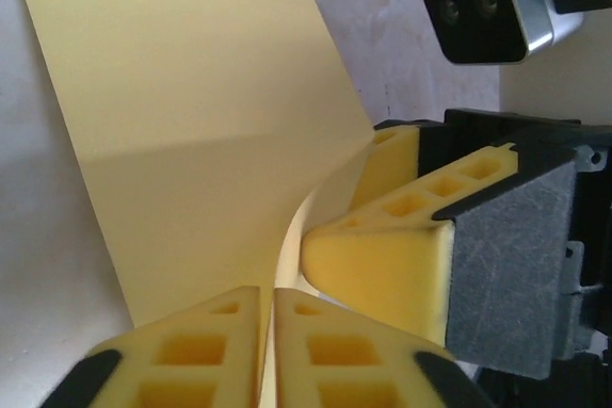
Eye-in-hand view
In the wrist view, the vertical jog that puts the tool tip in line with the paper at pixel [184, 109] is 1.9 centimetres up.
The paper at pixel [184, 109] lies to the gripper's left.
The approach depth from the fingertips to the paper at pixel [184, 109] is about 7.8 centimetres.
